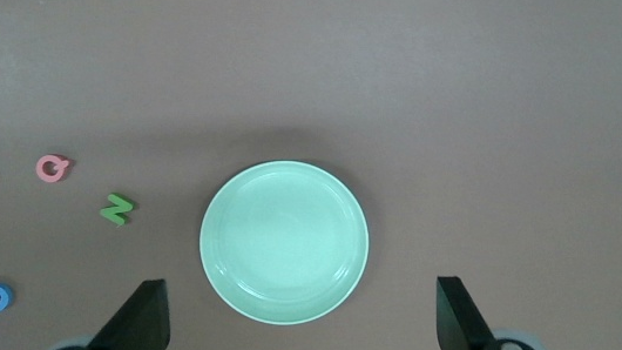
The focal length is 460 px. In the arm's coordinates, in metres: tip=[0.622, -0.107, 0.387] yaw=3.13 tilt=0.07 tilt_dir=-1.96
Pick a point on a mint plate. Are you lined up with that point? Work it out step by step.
Mint plate: pixel (284, 242)
Where the gripper would land: (312, 153)
Offset right in the image ≈ -0.036 m
Offset up in the image ≈ -0.108 m
Image right, in the arm's axes = (cos(yaw), sin(yaw)) = (cos(3.13), sin(3.13)) = (-1.000, 0.012)
Image up, in the arm's axes = (-sin(yaw), cos(yaw)) = (-0.012, -1.000)
Move = offset right × image right + offset up × image up = -0.036 × (-1.000, 0.012) + (-0.108) × (-0.012, -1.000) = (0.037, 0.108) m
Target = tip + move = (0.622, -0.107) + (0.037, 0.108) = (0.659, 0.001) m
Distance to move = √(0.037² + 0.108²) = 0.114 m
Lined up (within 0.02 m)? 0.114 ≥ 0.02, so no
